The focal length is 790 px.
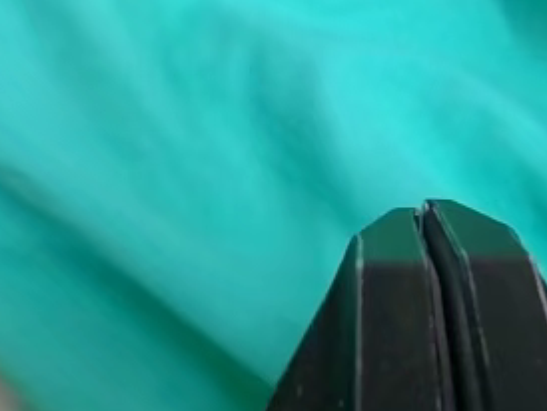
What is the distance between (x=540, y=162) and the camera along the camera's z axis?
148 mm

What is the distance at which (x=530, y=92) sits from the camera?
161 millimetres

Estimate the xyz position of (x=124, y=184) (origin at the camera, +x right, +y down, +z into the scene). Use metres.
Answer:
(-0.029, -0.004, 0.157)

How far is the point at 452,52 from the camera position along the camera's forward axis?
0.556 ft

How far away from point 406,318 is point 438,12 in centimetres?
12.5

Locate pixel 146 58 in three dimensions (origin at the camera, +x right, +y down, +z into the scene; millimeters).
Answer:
(-28, -32, 174)

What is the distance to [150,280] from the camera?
0.144m

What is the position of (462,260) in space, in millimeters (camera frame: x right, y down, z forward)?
(17, 5, 71)

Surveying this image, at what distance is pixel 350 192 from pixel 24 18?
0.297 ft

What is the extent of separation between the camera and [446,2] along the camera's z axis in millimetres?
178

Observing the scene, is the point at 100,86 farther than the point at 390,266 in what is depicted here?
Yes

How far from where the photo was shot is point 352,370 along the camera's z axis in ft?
0.207

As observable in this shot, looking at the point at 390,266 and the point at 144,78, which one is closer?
the point at 390,266

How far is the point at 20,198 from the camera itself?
0.526 feet

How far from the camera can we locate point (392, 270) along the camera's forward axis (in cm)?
7.2

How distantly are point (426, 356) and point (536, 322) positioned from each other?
10mm

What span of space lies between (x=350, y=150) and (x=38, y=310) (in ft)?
0.212

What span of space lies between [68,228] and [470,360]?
0.350 ft

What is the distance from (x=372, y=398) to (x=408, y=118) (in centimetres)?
10.1

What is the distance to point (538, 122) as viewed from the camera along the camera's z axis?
0.511ft
